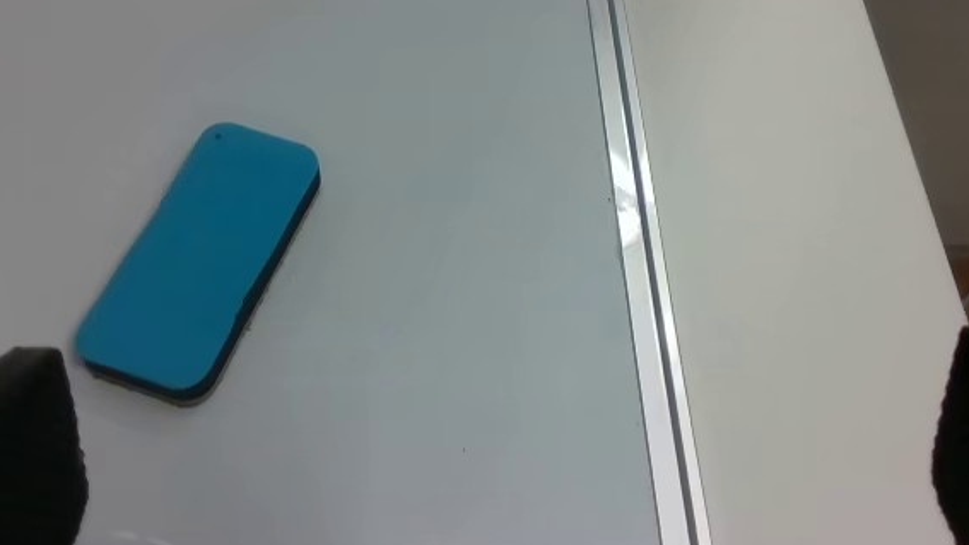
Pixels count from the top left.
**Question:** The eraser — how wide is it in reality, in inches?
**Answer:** 2.0

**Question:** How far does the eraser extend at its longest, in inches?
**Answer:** 4.4

